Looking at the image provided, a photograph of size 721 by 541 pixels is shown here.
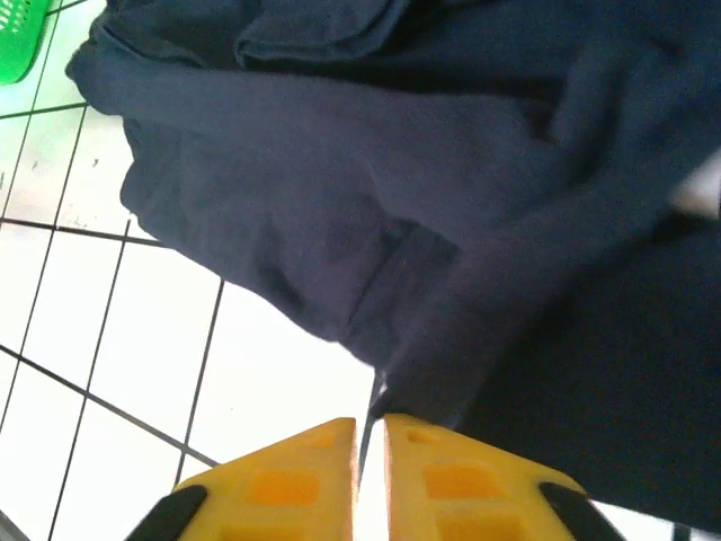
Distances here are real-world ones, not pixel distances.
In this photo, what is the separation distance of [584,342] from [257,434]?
0.14m

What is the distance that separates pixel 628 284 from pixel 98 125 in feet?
1.17

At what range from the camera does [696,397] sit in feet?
0.37

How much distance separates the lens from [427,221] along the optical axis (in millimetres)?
156

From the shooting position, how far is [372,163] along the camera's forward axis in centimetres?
16.1

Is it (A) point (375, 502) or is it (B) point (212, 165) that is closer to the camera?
(A) point (375, 502)

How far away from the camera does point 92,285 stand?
0.963ft

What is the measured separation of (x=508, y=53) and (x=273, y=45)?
9.4 cm

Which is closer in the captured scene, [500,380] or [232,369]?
[500,380]

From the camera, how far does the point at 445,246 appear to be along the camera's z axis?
0.16 meters

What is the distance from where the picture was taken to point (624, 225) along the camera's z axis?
124 millimetres

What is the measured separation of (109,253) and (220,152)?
120 mm

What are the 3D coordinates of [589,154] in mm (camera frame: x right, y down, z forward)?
(69, -36, 132)

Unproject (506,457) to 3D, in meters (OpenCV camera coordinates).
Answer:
(0.023, 0.029, 0.070)

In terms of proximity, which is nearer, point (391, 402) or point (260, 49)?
point (391, 402)

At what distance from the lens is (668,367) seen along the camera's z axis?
118 mm

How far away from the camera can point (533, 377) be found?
0.13 metres

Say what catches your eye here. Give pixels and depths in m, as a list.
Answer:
- navy t-shirt [338,169]: 0.179 m
